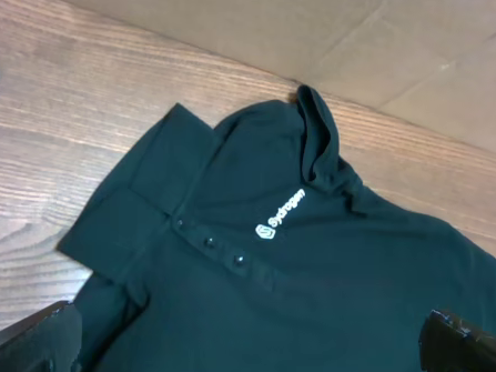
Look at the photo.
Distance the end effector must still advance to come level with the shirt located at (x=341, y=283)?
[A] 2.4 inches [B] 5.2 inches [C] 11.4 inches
C
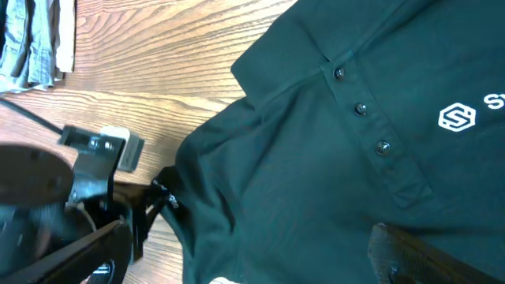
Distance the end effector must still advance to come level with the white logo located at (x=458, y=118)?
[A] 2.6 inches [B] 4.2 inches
B
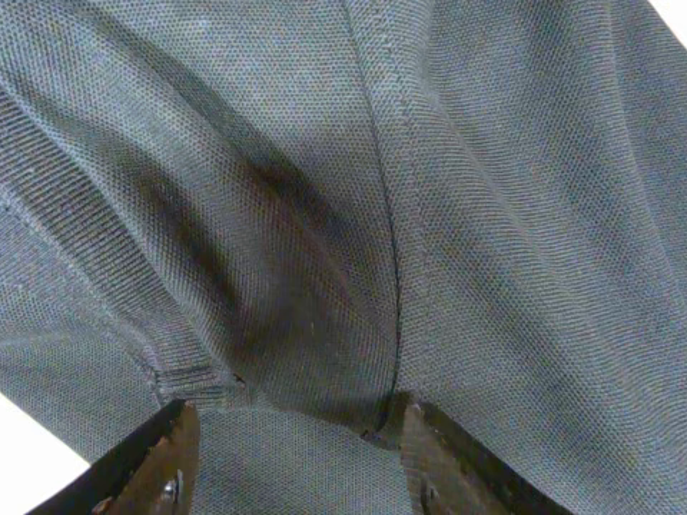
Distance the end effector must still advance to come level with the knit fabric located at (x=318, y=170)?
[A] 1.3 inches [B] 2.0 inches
A
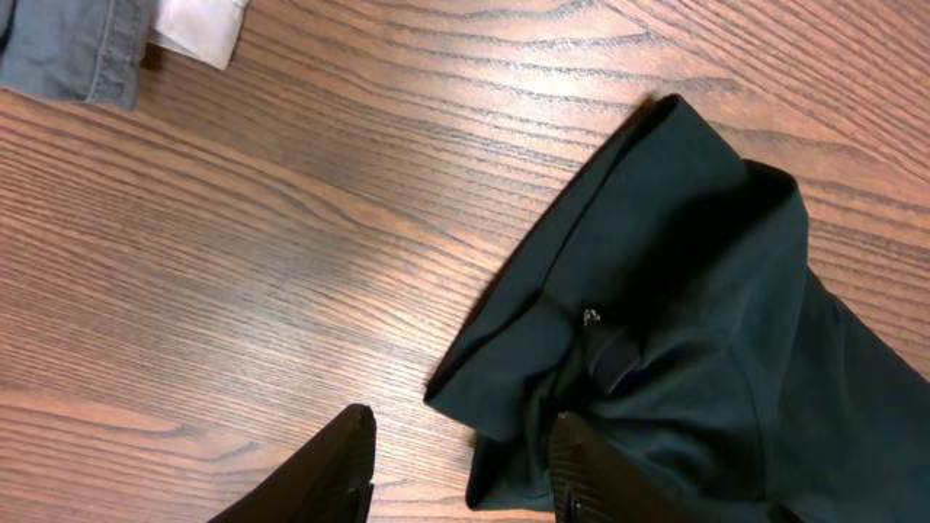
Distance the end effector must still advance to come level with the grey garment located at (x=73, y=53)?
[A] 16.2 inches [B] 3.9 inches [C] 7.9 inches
B
